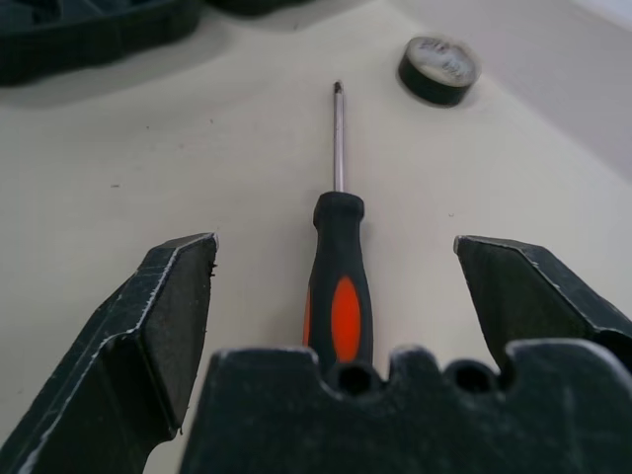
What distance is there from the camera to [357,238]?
16.7 cm

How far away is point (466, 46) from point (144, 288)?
0.293 metres

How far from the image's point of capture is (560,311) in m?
0.063

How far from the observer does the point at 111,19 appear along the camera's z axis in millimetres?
184

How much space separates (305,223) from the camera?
0.578ft

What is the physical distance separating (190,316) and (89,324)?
0.066 feet

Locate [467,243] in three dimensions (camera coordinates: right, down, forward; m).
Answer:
(0.039, 0.002, 0.096)

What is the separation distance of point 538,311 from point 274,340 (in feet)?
0.317

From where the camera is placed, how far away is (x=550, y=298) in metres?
0.065

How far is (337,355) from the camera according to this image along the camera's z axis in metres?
0.134

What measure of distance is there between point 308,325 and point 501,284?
0.077 meters

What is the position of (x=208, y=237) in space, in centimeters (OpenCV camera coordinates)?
(-2.6, 0.1, 9.9)

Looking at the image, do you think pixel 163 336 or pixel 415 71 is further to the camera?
pixel 415 71

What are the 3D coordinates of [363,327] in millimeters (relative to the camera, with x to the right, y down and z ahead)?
(19, 34, 142)

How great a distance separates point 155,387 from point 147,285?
0.017 meters

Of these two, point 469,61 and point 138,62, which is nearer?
point 138,62

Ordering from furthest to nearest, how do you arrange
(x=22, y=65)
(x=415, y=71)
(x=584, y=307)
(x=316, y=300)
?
1. (x=415, y=71)
2. (x=22, y=65)
3. (x=316, y=300)
4. (x=584, y=307)

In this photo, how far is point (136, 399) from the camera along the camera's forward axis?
0.199 ft

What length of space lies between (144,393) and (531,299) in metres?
0.069

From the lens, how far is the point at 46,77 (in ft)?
0.602

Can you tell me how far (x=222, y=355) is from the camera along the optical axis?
0.052 metres

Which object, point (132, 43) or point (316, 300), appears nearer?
point (316, 300)

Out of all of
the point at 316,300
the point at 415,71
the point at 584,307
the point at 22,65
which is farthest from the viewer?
the point at 415,71
